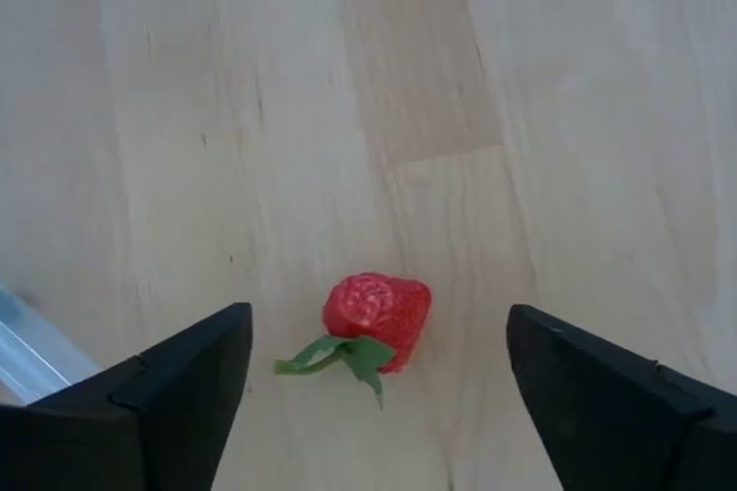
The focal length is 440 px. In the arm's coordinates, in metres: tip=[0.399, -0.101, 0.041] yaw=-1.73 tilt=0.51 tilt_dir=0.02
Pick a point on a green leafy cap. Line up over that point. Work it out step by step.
Green leafy cap: pixel (366, 356)
Spot straight below the gripper: (378, 325)
Offset right in the image ≈ -0.004 m
Offset up in the image ≈ -0.009 m
Image right, in the arm's axes = (cos(yaw), sin(yaw)) = (cos(-1.73), sin(-1.73)) = (-0.159, -0.987)
Image up, in the arm's axes = (-sin(yaw), cos(yaw)) = (0.987, -0.159)
Move = offset right × image right + offset up × image up = -0.004 × (-0.159, -0.987) + (-0.009) × (0.987, -0.159) = (-0.008, 0.005) m
Goal = tip + move = (0.399, -0.101) + (-0.008, 0.005) = (0.391, -0.096) m
Distance to move = √((-0.008)² + 0.005²) = 0.009 m
Lined up to begin with (within 0.02 m)? 0.009 < 0.02, so yes
